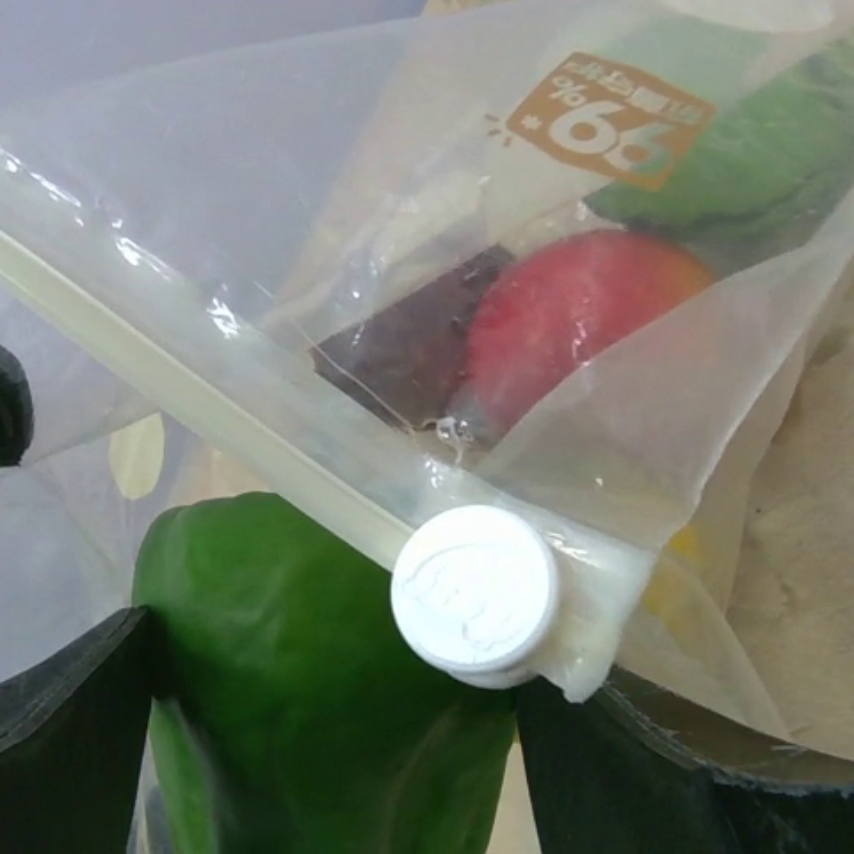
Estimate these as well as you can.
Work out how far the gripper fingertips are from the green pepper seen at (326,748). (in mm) 45 millimetres.
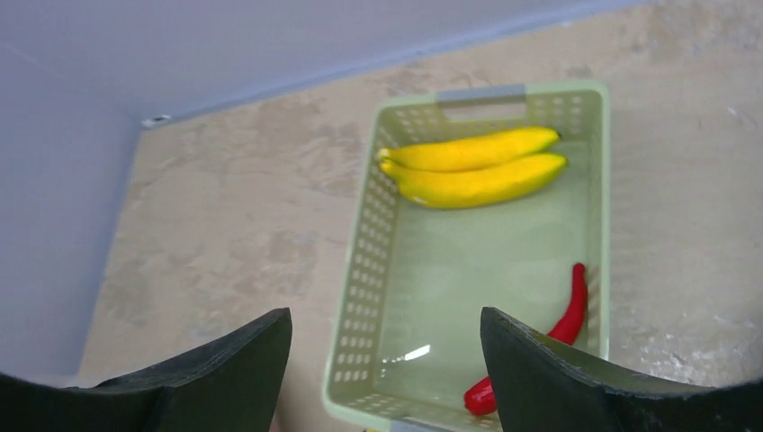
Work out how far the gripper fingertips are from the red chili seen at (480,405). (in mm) 226 millimetres.
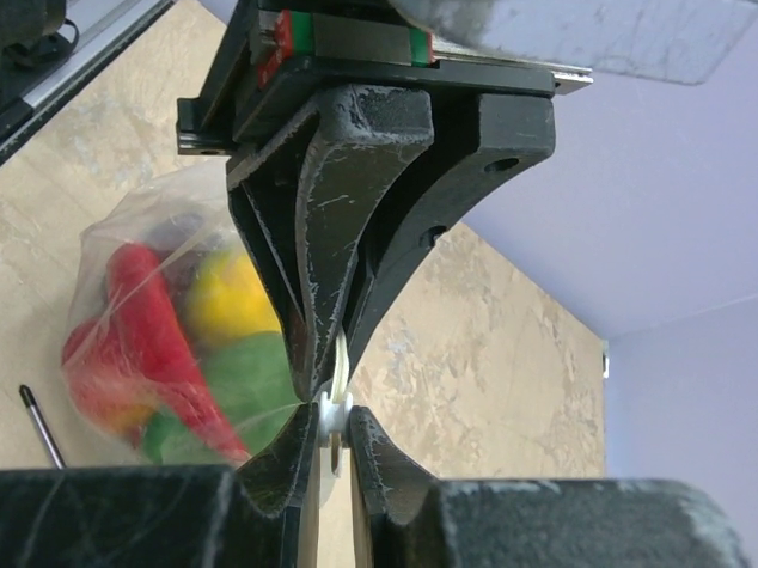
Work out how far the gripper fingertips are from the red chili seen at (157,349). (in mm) 135 millimetres.
